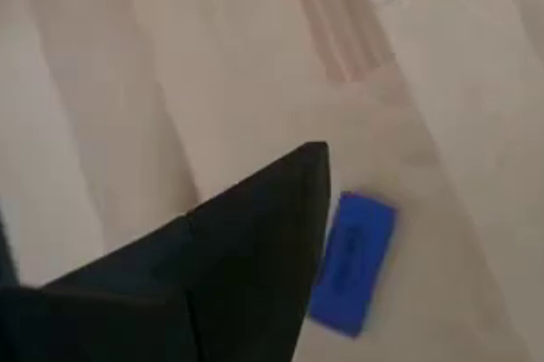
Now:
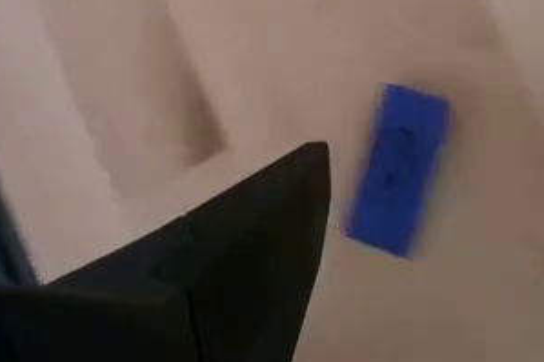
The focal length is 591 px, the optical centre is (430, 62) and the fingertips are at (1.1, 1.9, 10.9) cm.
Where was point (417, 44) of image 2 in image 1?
[370, 160]
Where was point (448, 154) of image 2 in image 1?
[394, 252]
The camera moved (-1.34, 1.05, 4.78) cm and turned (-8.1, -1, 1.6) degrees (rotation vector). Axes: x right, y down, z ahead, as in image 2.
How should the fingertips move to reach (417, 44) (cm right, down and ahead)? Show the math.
Same point in image 1: (370, 160)
Lens distortion: small
Without the rotation = (370, 160) rotated by (8.1, 1, -1.6) degrees = (383, 77)
Shift in x = 383 − 417 = -34 px
Pixels from centre = 383 − 430 = -47 px
Depth = (focal length × move right − pixels from centre × move ahead) / shift = (591 × (-1.34) − (-47) × 4.78) / (-34) = (-791.94 − (-224.66)) / (-34) = -567.28 / (-34) = 16.7 cm
Right of the camera = (x − centre x) × depth / focal length = (417 − 430) × 16.7 / 591 = -0.4 cm
Down from the camera = (y − centre y) × depth / focal length = (44 − 62) × 16.7 / 591 = -0.5 cm
Offset = (right, down, depth) − fingertips = (-0.4, -0.5, 16.7) − (1.1, 1.9, 10.9) = (-1.5, -2.4, 5.8) cm
Between the fingers? no
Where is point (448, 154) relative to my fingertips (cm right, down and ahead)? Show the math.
Same point in image 1: (394, 252)
Lens distortion: small
Without the rotation = (394, 252) rotated by (8.1, 1, -1.6) degrees = (409, 164)
Shift in x = 409 − 448 = -39 px
Pixels from centre = 409 − 430 = -21 px
Depth = (focal length × move right − pixels from centre × move ahead) / shift = (591 × (-1.34) − (-21) × 4.78) / (-39) = (-791.94 − (-100.38)) / (-39) = -691.56 / (-39) = 17.7 cm
Right of the camera = (x − centre x) × depth / focal length = (448 − 430) × 17.7 / 591 = 0.5 cm
Down from the camera = (y − centre y) × depth / focal length = (154 − 62) × 17.7 / 591 = 2.8 cm
Offset = (right, down, depth) − fingertips = (0.5, 2.8, 17.7) − (1.1, 1.9, 10.9) = (-0.6, 0.9, 6.8) cm
Between the fingers? no
